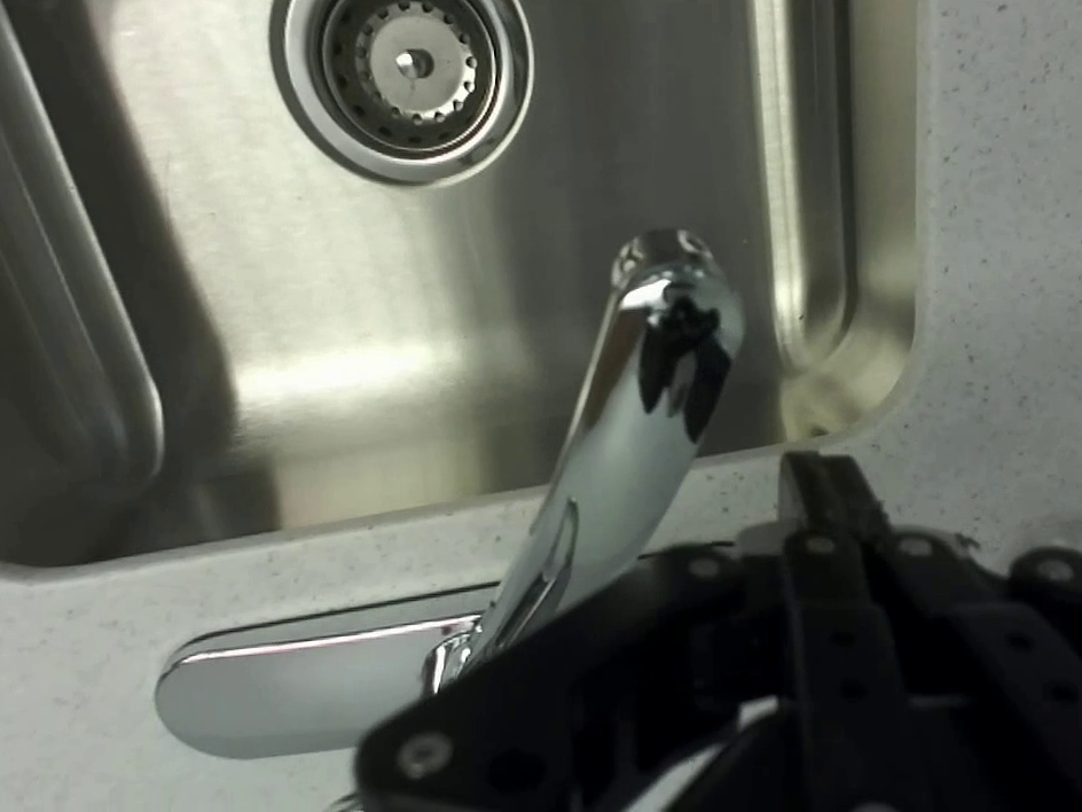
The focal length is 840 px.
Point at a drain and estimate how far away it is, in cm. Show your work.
Position in the image: (405, 56)
Edge pixels: (282, 84), (528, 84)
Span in pixels = 528 - 282 = 246 px
Actual span: about 11.8 cm
Depth = focal length * actual span / span in pixels = 840 * 11.8 / 246 = 40.3 cm
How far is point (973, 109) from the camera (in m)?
0.30
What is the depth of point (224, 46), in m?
0.40
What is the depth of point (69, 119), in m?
0.39
